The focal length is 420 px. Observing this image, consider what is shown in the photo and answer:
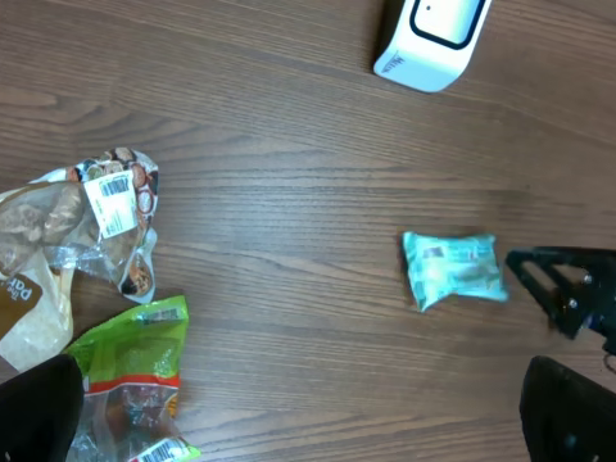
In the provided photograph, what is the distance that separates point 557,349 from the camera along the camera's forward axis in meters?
0.54

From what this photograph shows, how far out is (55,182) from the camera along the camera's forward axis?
33.1cm

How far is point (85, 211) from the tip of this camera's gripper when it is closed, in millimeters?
306

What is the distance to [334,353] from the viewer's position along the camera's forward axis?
0.45 m

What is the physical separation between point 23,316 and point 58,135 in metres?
0.17

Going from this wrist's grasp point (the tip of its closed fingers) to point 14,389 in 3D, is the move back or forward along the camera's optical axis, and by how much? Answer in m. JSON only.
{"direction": "back", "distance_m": 0.022}

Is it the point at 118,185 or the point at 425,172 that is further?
the point at 425,172

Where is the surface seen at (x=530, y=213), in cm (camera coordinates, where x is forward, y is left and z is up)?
(53.4, -28.2, 2.2)

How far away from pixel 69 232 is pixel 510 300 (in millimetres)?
491

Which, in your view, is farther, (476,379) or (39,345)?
(476,379)

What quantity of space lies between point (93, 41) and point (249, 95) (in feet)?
0.52

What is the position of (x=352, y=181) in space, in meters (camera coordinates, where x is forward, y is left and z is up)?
(0.466, -0.049, 0.055)

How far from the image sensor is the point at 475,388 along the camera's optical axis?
19.82 inches

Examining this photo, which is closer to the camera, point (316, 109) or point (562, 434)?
point (562, 434)

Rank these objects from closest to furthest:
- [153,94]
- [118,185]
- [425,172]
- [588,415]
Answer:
1. [588,415]
2. [118,185]
3. [153,94]
4. [425,172]

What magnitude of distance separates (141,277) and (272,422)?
202 mm

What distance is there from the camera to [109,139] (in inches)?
15.56

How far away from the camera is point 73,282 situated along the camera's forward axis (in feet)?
1.25

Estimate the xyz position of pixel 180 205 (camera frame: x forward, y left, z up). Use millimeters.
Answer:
(412, 128, 25)

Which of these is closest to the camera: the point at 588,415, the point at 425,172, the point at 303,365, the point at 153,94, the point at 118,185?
the point at 588,415

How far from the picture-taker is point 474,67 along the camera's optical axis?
20.35 inches

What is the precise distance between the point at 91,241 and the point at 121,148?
0.355ft

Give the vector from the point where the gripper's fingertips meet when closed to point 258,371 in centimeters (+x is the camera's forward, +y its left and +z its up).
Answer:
(33.4, 4.8, -11.1)

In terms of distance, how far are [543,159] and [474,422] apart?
34.1 cm

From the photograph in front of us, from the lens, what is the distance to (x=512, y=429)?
517mm

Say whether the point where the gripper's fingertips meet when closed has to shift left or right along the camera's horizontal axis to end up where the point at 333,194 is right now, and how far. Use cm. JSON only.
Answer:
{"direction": "right", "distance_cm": 3.1}

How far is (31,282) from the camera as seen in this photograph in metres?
0.34
